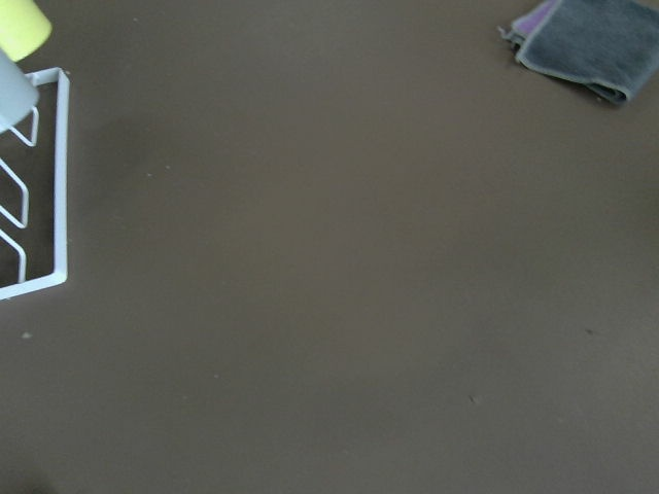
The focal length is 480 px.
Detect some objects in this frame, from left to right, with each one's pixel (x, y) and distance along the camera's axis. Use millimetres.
1. white cup: [19, 95], 318 mm
2. yellow cup: [24, 28], 354 mm
3. white wire rack: [58, 275], 364 mm
4. gray cloth: [610, 47], 429 mm

